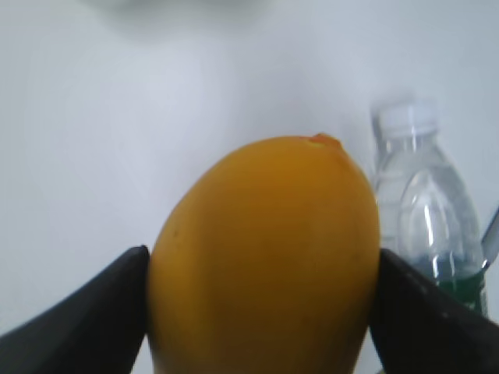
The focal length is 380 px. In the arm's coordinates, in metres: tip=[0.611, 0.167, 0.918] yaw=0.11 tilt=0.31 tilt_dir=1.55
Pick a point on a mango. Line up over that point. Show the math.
Mango: pixel (265, 257)
Where the gripper would land: (256, 274)
Gap right in the picture ≈ 0.001 m
Gap up in the picture ≈ 0.015 m
Picture right, in the arm's axes = (cos(yaw), sin(yaw)) = (cos(0.11), sin(0.11)) = (0.994, 0.110)
Picture up, in the arm's axes = (-sin(yaw), cos(yaw)) = (-0.110, 0.994)
Move = gap right × picture right + gap up × picture up = 0.001 × (0.994, 0.110) + 0.015 × (-0.110, 0.994) = (-0.001, 0.015) m
Target = tip + move = (0.611, 0.167) + (-0.001, 0.015) = (0.610, 0.182) m
Distance to move = √((-0.001)² + 0.015²) = 0.015 m
Already lined up (within 0.02 m)? 0.015 < 0.02, so yes
